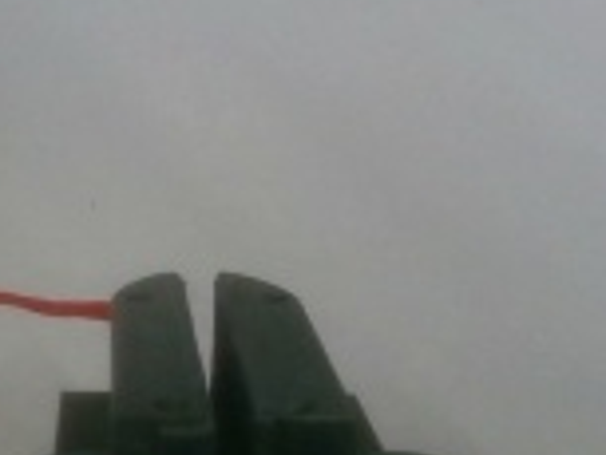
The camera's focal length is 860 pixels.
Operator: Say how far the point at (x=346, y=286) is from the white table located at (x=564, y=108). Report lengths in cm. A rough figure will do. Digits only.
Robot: 7
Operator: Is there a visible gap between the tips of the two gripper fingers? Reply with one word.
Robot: Yes
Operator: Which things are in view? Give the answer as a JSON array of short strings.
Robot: ["gripper fingers", "thin red strip", "plain pale surface"]
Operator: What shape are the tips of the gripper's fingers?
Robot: The tips of the fingers are rounded on their outer sides.
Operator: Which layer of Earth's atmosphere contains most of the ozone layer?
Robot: Most of the ozone layer is found in the stratosphere.
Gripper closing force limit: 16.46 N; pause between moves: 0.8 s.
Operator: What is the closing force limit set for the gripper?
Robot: The gripper's closing force limit is 16.46 N.
